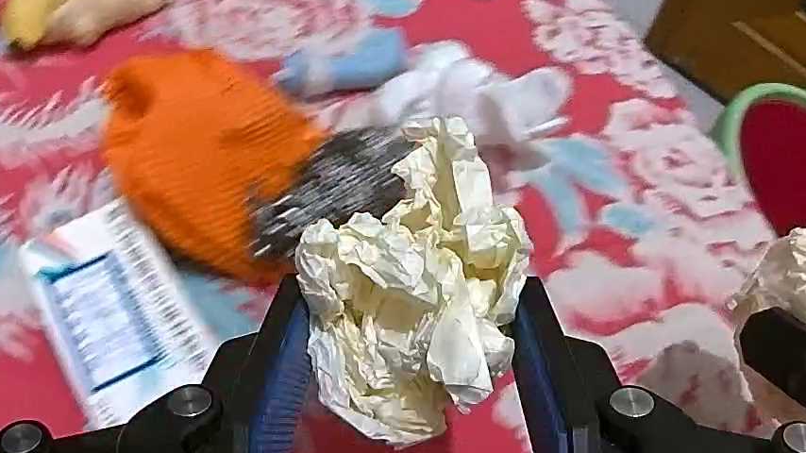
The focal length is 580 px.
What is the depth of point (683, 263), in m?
0.26
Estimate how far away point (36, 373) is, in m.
0.17
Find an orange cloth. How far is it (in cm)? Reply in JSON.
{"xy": [205, 146], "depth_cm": 19.2}
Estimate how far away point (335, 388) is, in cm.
10.7
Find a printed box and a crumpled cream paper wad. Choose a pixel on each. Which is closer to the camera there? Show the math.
Printed box: at (120, 316), depth ≈ 17.0 cm
Crumpled cream paper wad: at (422, 316), depth ≈ 10.3 cm
Depths: 10.3 < 17.0
Closer: crumpled cream paper wad
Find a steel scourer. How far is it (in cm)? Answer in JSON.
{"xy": [327, 193], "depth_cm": 20.5}
